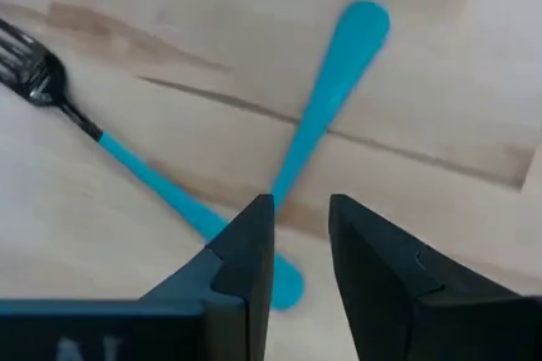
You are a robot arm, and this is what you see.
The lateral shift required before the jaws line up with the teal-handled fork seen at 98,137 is 9 centimeters to the left.
